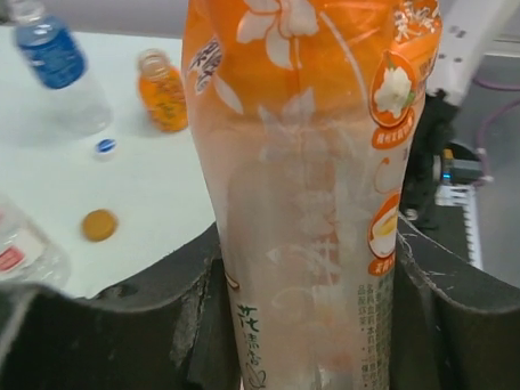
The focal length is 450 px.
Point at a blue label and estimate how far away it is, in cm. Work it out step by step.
Pixel: (56, 61)
Edges: (34, 71), (76, 47)
Apparent span = √((76 − 34)² + (71 − 47)²) = 48 px
Physical span ≈ 5.7 cm
Distance = focal length × physical span / apparent span = 450 × 5.7 / 48 = 53.4 cm
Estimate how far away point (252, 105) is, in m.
0.07
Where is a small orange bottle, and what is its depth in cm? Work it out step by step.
Pixel: (160, 81)
Edges: (155, 49), (167, 131)
Apparent span = √((167 − 155)² + (131 − 49)²) = 83 px
Physical span ≈ 11.7 cm
Distance = focal length × physical span / apparent span = 450 × 11.7 / 83 = 63.4 cm
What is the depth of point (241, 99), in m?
0.07
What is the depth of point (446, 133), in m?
0.50
